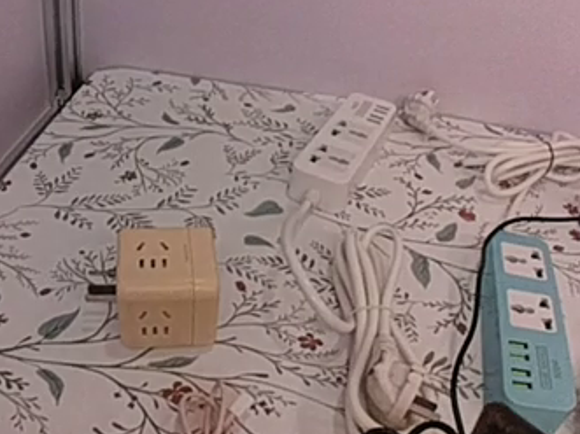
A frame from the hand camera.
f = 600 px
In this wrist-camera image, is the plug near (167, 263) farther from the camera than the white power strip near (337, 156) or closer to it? Closer.
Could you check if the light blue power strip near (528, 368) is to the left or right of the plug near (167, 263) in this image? Right.
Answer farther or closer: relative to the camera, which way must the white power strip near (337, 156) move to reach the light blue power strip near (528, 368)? Closer.
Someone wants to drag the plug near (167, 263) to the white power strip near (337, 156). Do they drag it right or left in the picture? Right.
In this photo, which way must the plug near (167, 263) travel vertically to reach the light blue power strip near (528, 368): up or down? Down.
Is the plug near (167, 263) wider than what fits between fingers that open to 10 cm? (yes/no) No.
